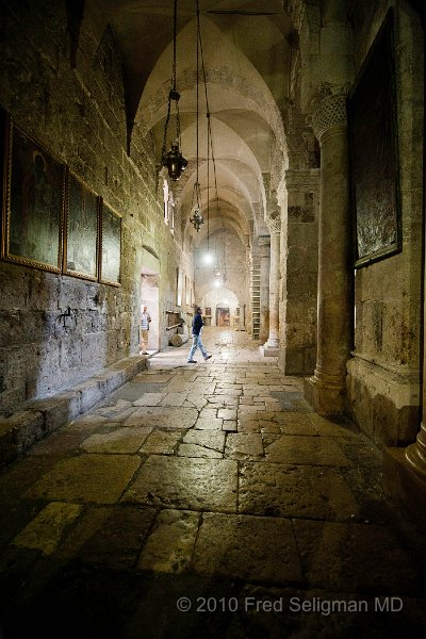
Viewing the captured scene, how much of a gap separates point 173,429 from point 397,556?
2.09 m

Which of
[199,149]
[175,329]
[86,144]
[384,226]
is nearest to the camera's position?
[384,226]

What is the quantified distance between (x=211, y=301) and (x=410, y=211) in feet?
83.6

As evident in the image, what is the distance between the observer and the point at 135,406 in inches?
150

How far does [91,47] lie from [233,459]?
5.95 metres

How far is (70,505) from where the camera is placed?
1.83 metres

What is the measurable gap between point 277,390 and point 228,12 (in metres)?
6.72

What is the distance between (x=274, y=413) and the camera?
11.7ft

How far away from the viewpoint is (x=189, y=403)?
3959 mm

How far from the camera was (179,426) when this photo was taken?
3135 mm

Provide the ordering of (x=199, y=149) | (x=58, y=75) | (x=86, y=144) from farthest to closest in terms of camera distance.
1. (x=199, y=149)
2. (x=86, y=144)
3. (x=58, y=75)

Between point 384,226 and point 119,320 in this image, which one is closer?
point 384,226

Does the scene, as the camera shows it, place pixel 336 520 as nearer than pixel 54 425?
Yes

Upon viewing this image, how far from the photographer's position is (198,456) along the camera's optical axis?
2.49 m

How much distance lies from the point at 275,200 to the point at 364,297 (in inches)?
244

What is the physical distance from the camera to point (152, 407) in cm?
376

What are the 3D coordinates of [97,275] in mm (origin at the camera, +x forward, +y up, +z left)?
(4613, 712, 1861)

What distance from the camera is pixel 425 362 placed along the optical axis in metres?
1.92

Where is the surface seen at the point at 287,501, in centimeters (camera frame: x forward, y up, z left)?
(190, -120, -49)

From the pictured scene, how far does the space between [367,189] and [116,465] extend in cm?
353

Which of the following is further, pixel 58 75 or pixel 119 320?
pixel 119 320

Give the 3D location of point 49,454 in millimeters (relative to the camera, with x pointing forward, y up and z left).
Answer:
(2506, -1178, 1430)

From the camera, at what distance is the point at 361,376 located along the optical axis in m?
3.04
